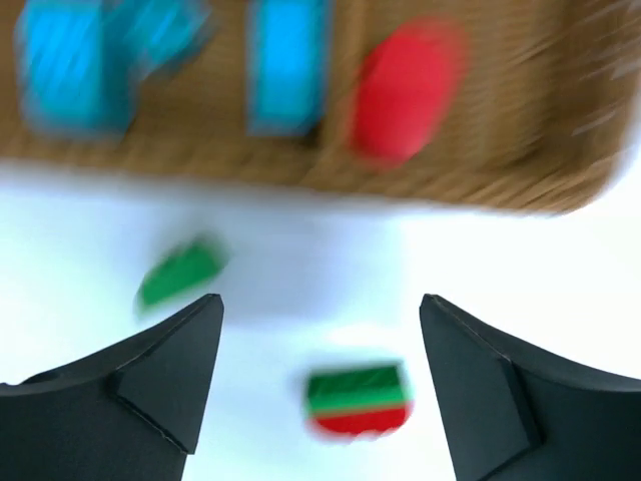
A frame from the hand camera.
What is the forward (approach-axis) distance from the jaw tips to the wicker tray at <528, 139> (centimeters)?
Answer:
9.7
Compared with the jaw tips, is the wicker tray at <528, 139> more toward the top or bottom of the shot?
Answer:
Top.
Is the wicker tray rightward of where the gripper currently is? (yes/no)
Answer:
Yes.
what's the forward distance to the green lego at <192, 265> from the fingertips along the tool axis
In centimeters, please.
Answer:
5.3
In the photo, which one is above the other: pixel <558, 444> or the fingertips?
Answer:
The fingertips.
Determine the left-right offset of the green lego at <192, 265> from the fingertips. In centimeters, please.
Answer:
left 7.1
